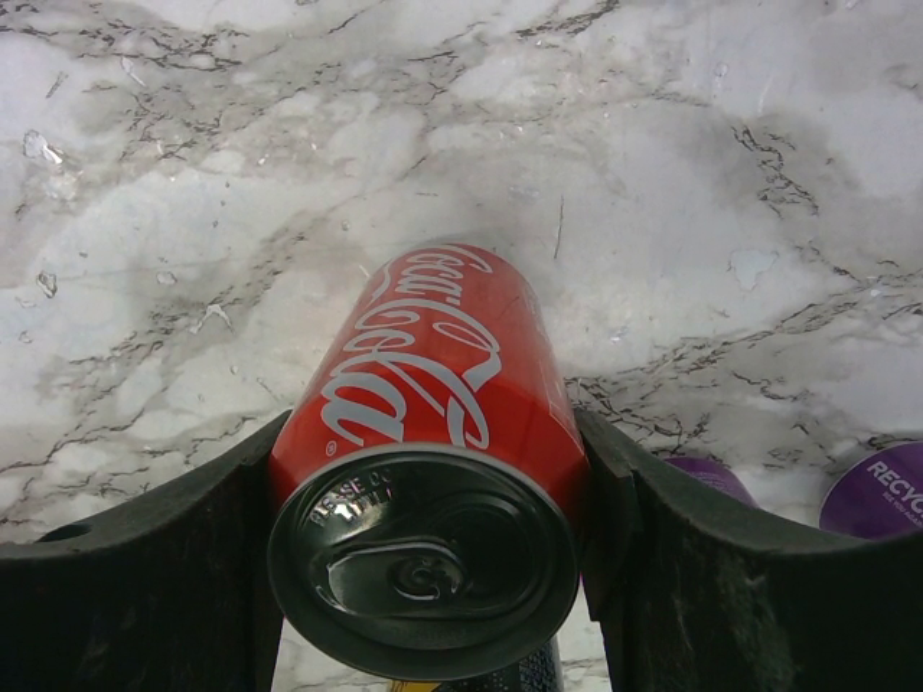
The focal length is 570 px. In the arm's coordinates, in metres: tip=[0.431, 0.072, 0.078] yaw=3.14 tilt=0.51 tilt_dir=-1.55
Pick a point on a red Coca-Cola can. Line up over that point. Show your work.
Red Coca-Cola can: at (434, 362)
Where the gripper would land: (438, 418)
Error right in the image: about 0.001 m
Error up in the image: about 0.031 m
Image right, in the arm's axes = (cos(yaw), sin(yaw)) = (cos(3.14), sin(3.14)) = (-1.000, 0.002)
Image up, in the arm's axes = (-sin(yaw), cos(yaw)) = (-0.002, -1.000)
Move = error right * image right + error up * image up = 0.001 * (-1.000, 0.002) + 0.031 * (-0.002, -1.000) = (-0.001, -0.031) m
Target = tip + move = (0.431, 0.072) + (-0.001, -0.031) = (0.430, 0.041) m
Length of the move = sqrt((-0.001)^2 + (-0.031)^2) = 0.031 m
Already lined up (within 0.02 m)? 0.031 >= 0.02, so no
